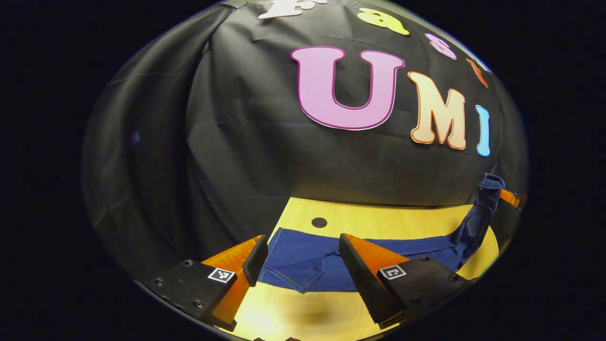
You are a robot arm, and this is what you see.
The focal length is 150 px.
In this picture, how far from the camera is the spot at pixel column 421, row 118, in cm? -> 31.9 cm
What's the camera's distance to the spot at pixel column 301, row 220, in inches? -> 18.3 in
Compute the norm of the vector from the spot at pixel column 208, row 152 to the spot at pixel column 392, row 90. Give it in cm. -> 64.7 cm
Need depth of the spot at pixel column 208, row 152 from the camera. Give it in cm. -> 48.8 cm
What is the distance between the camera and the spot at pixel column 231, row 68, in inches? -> 13.3 in
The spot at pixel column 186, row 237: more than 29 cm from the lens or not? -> yes
